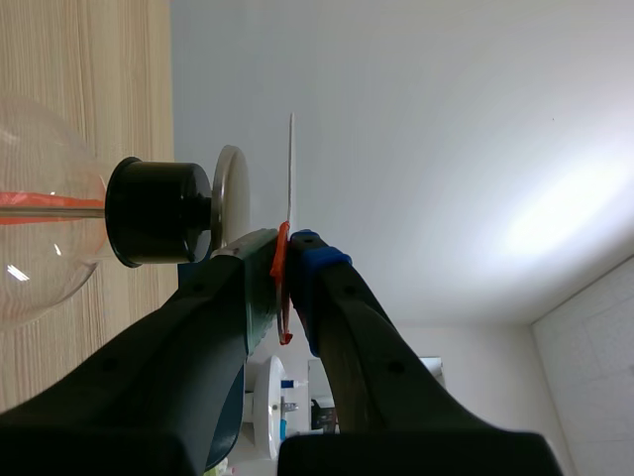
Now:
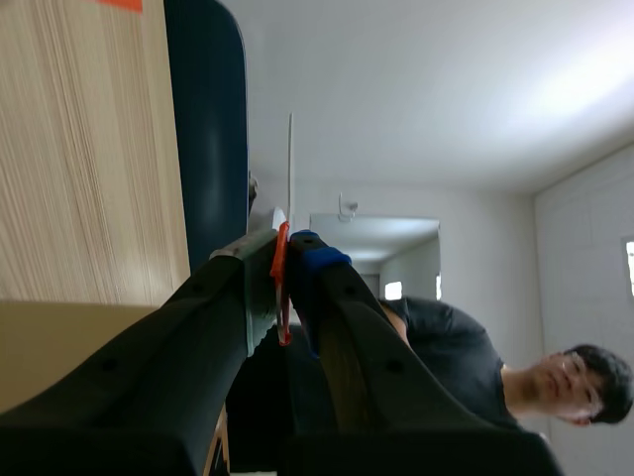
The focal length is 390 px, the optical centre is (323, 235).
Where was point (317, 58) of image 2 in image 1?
[308, 213]
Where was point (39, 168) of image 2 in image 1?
[59, 366]
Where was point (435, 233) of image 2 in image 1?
[438, 371]
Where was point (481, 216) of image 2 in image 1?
[483, 350]
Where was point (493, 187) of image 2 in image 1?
[490, 319]
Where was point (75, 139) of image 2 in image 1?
[93, 333]
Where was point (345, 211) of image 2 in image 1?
hidden
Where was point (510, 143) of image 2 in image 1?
[497, 276]
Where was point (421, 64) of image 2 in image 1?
[402, 214]
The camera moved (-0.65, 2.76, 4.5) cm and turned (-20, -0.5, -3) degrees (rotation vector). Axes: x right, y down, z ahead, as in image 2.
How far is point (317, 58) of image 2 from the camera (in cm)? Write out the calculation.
Same point in image 1: (308, 213)
Lens distortion: small
Without the rotation = (308, 213) rotated by (20, 0.5, 3) degrees = (315, 67)
Parallax in y = 67 - 58 = 9 px, too small to triangulate
Depth by eye ~ 159.9 cm
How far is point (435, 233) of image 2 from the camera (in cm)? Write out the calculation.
Same point in image 1: (438, 371)
Lens distortion: small
Without the rotation = (438, 371) rotated by (20, 0.5, 3) degrees = (432, 235)
Parallax in x = 432 - 435 = -3 px, too small to triangulate
Depth by eye ~ 301.7 cm
